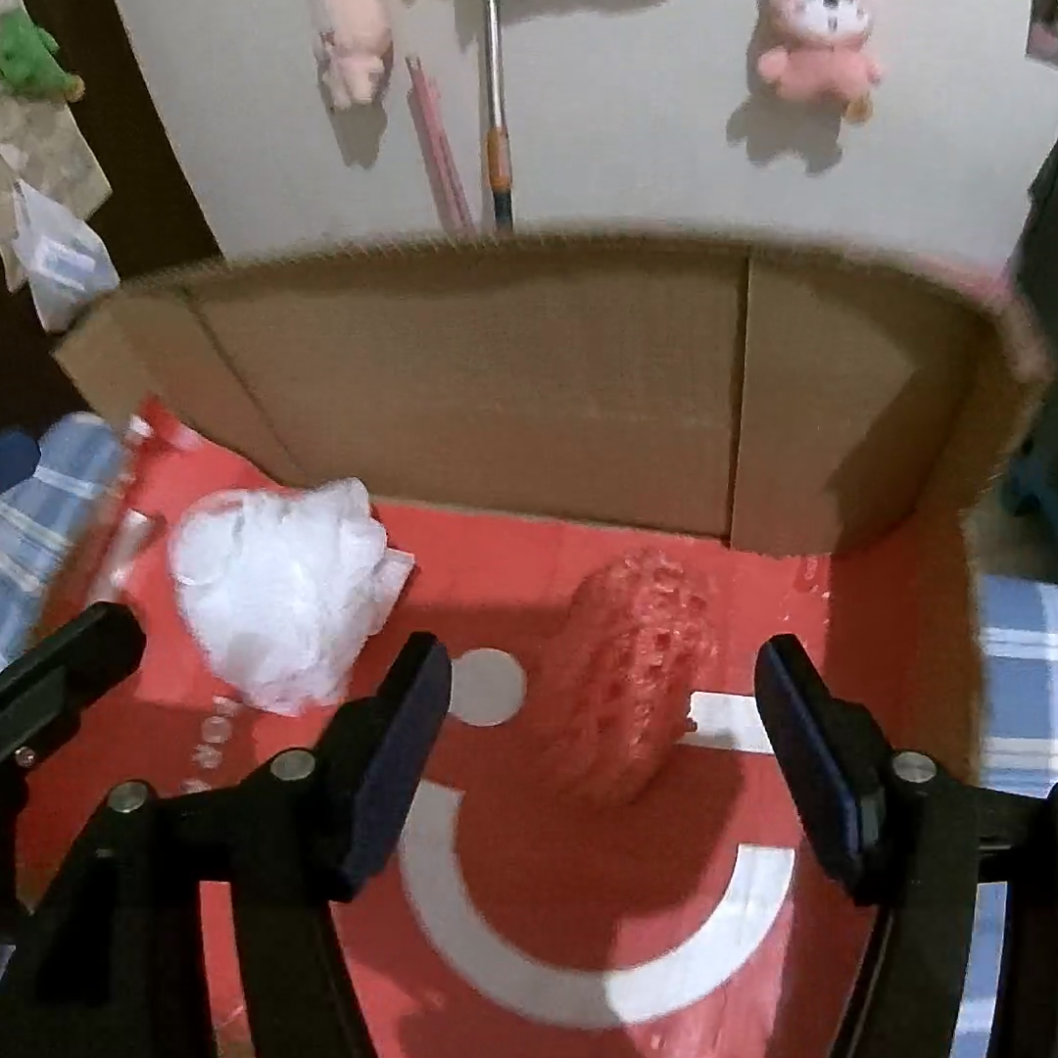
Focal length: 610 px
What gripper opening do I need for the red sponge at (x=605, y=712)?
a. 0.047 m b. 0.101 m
a
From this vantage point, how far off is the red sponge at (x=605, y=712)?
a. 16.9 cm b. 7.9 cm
a
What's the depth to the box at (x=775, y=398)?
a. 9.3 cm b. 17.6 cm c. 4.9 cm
b
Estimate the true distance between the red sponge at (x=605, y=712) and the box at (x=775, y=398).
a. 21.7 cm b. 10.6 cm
b
